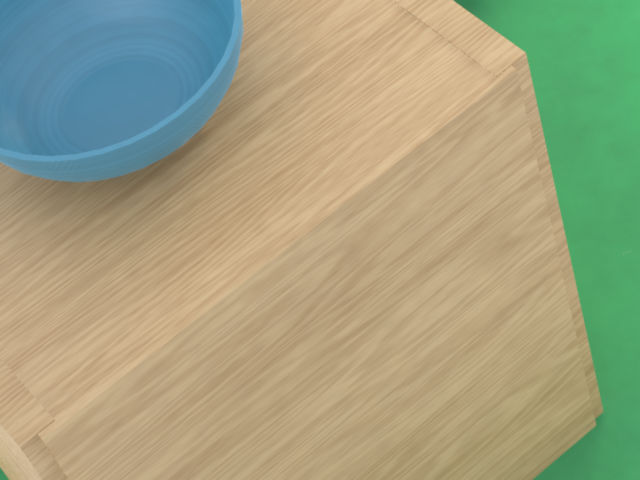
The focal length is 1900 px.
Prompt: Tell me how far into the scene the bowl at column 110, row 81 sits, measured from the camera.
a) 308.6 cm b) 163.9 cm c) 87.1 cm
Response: c)

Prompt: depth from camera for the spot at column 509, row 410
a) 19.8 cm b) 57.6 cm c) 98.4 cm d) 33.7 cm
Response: c)

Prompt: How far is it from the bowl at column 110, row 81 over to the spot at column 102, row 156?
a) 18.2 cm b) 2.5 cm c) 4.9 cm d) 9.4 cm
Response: d)

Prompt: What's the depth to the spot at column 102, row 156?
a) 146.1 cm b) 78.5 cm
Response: b)

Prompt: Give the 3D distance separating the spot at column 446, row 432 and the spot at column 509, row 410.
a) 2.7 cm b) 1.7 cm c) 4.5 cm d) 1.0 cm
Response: c)

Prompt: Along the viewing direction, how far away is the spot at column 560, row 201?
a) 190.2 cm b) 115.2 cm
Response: b)

